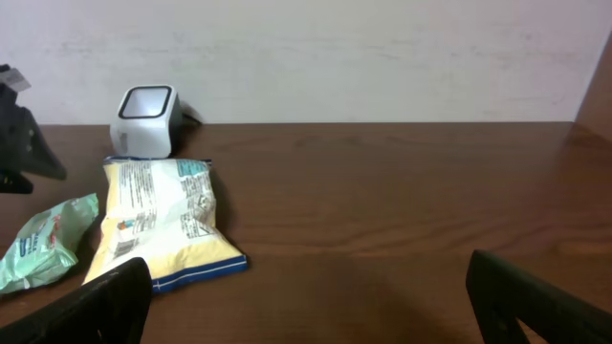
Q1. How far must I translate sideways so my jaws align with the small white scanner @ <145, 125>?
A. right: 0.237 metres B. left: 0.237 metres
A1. B. left: 0.237 metres

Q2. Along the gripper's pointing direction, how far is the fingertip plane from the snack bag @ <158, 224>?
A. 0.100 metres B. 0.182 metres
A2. B. 0.182 metres

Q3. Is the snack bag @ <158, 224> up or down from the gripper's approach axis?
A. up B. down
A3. B. down

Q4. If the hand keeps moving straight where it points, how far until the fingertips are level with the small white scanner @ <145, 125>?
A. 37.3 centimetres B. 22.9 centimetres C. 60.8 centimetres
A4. A. 37.3 centimetres

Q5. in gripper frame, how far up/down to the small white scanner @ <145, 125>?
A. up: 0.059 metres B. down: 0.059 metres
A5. B. down: 0.059 metres

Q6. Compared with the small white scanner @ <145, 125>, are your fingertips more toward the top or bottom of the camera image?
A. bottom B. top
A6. A. bottom

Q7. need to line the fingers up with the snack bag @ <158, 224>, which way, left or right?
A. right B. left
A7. B. left

